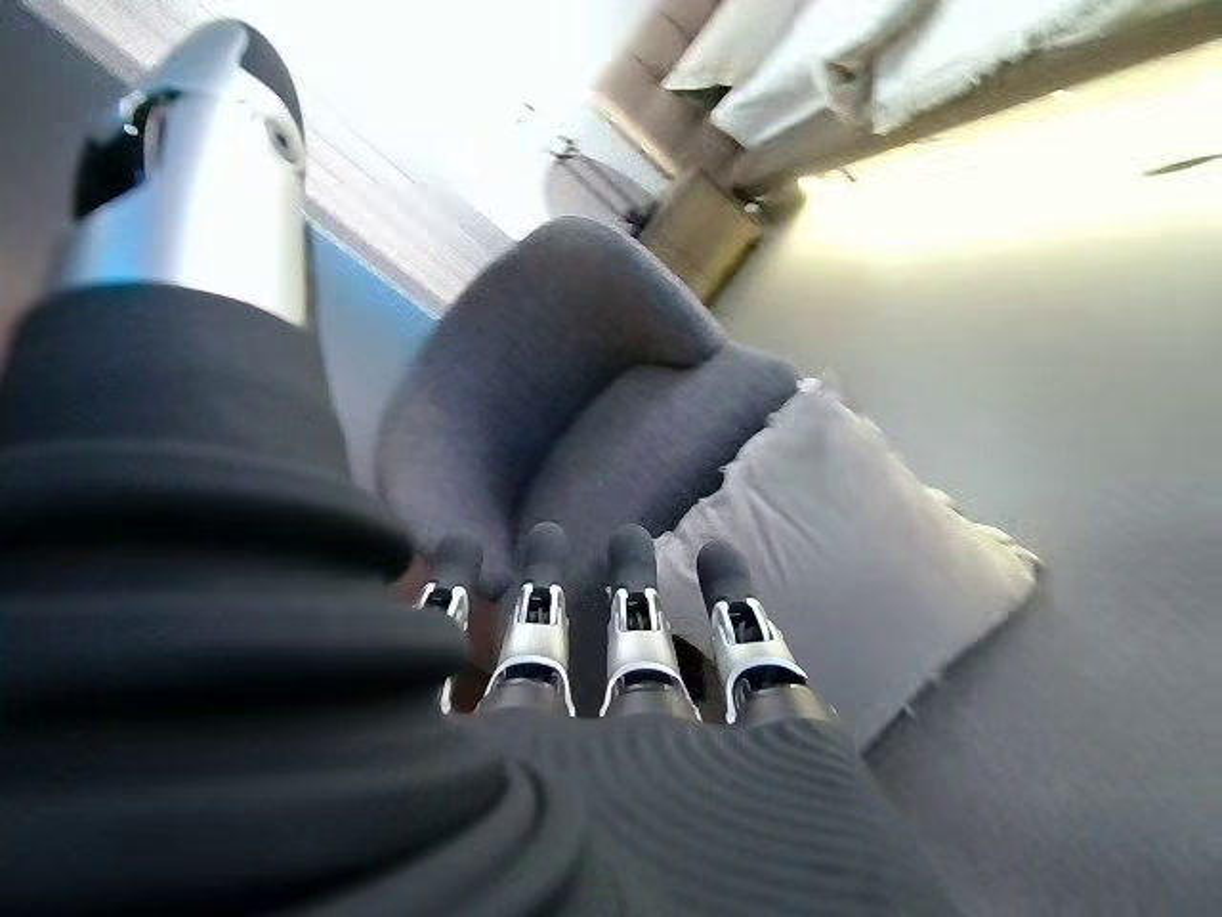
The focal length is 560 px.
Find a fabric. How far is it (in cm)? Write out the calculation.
Location: (881, 583)
Endpoints: (722, 486), (943, 668)
Size in the image = sqrt((943 - 722)^2 + (668 - 486)^2) = 286 px
Real size: about 34.8 cm
Depth = focal length * real size / size in the image = 560 * 34.8 / 286 = 68.1 cm
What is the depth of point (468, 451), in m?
1.17
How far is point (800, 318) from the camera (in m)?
1.51
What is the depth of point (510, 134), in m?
2.22
